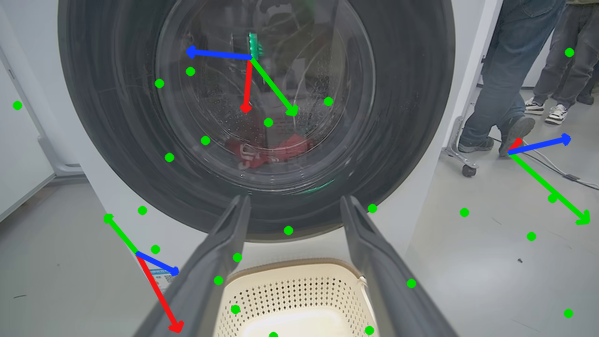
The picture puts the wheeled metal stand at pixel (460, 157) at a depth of 1055 millimeters.
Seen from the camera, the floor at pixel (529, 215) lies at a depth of 793 millimeters.
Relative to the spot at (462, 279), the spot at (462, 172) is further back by 459 millimeters.
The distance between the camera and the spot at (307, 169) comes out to 396 millimeters.
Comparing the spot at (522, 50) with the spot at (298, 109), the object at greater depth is the spot at (522, 50).
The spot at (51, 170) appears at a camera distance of 922 millimeters.
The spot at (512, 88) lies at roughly 964 millimeters from the camera.
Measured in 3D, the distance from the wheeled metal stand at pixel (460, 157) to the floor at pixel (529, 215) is 362 millimeters.
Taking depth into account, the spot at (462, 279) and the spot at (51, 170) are 1558 millimeters apart.
